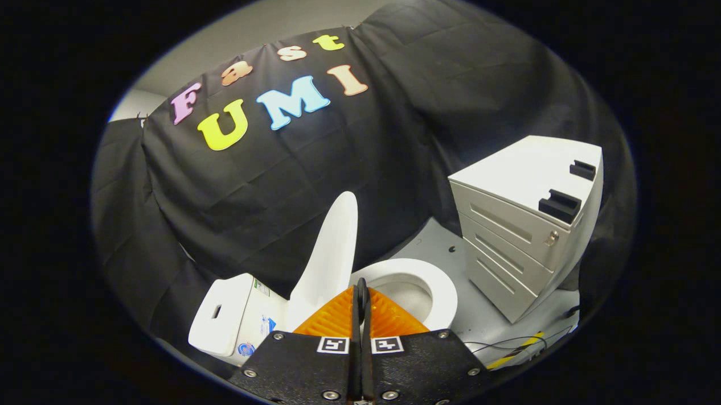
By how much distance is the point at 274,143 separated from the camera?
888 millimetres

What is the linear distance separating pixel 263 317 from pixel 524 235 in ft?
2.037

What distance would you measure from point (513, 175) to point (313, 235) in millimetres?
976

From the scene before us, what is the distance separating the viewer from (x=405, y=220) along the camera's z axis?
1.234m

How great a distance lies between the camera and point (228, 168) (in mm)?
821

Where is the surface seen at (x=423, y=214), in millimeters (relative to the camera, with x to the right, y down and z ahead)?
(456, 95, 1298)

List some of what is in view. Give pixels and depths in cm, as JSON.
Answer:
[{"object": "floor", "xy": [490, 322], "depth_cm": 41.3}]

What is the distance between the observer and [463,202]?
1.554ft

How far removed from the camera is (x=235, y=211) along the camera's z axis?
0.854m

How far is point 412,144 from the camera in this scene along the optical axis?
1.148m

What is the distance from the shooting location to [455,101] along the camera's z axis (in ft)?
2.521

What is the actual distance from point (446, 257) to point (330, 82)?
137.4 cm

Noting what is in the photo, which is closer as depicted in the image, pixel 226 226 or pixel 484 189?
pixel 484 189

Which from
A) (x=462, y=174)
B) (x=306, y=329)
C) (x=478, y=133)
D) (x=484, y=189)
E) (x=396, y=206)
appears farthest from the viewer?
(x=396, y=206)

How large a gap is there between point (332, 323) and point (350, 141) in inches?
41.48

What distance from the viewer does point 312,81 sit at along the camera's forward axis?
2.916 ft

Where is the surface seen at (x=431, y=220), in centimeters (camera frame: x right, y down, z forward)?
(51.9, 14.8, 129.2)

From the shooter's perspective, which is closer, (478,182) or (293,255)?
(478,182)
